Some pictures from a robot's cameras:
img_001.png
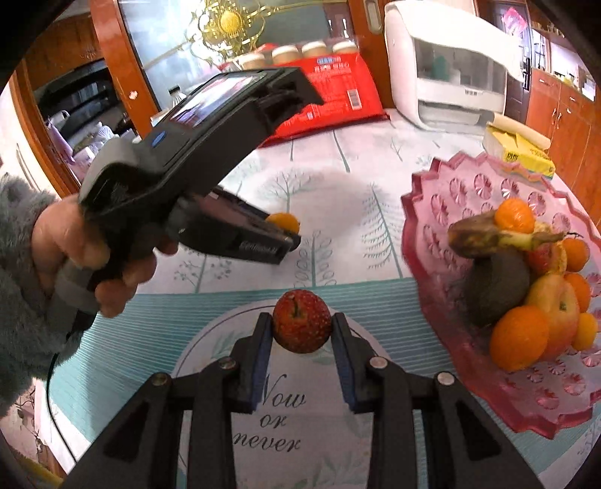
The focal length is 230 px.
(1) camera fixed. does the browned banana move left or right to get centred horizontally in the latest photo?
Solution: left
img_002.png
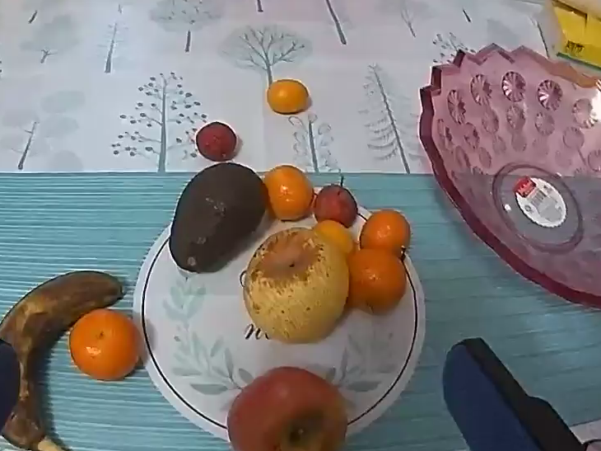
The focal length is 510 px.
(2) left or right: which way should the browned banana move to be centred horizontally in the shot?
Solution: right
